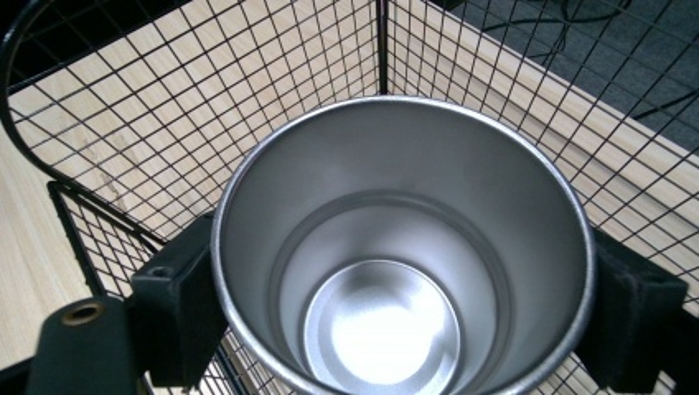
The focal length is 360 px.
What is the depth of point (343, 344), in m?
0.114
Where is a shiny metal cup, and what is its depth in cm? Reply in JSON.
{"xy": [401, 247], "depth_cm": 11.7}
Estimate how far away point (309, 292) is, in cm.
11.4
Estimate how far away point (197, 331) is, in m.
0.066
